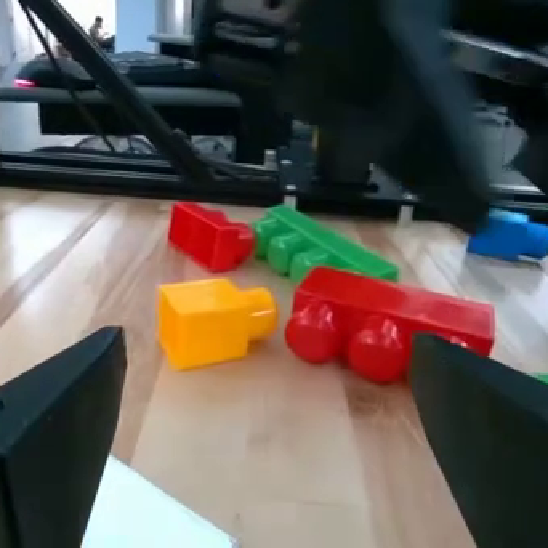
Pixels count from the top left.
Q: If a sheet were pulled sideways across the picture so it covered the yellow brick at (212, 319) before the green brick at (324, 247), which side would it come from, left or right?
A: left
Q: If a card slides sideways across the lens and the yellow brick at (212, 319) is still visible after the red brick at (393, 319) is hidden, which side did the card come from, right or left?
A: right
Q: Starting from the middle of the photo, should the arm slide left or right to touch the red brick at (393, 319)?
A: right
